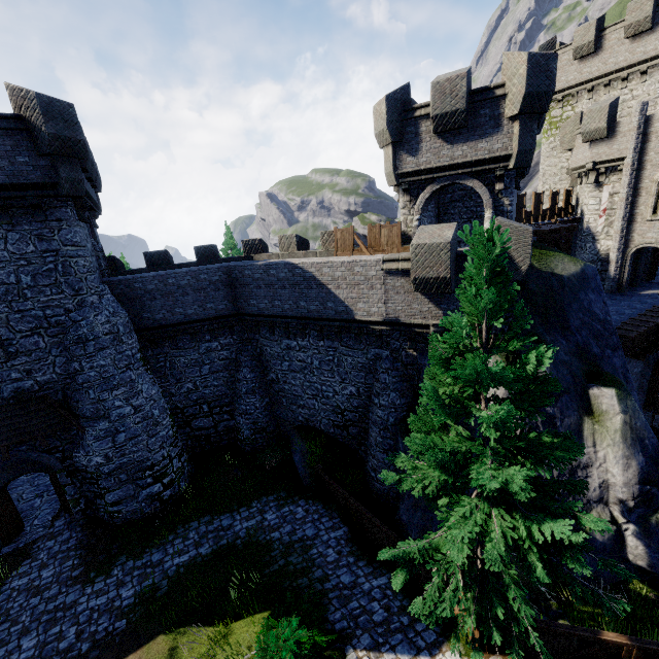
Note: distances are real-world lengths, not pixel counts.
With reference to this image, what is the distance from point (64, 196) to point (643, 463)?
22.8 metres

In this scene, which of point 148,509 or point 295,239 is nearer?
point 148,509

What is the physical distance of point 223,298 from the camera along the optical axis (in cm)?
1716

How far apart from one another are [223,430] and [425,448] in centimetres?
1484

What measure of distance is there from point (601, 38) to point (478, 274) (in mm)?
29104

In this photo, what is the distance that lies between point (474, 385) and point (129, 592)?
1412cm

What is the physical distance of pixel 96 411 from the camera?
14.1 m

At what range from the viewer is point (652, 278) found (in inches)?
952

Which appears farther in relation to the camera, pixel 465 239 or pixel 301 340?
pixel 301 340

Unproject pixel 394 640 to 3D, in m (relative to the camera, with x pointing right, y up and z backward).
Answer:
(1.72, -8.19, -8.66)

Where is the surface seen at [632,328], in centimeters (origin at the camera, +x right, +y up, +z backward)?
(1474, 3, -1602)

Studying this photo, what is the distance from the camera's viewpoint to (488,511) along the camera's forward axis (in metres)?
7.77

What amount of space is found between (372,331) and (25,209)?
552 inches

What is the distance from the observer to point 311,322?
50.9 feet

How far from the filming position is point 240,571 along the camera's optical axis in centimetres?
1209

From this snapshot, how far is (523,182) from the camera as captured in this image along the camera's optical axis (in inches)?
2995

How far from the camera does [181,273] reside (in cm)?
1631

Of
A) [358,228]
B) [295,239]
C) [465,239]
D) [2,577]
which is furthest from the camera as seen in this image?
[358,228]

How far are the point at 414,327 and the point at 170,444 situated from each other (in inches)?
510

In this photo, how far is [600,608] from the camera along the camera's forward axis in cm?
1036

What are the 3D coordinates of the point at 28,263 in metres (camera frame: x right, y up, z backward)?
(-11.39, 2.51, -12.46)

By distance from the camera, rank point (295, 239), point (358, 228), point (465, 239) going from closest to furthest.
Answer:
point (465, 239), point (295, 239), point (358, 228)
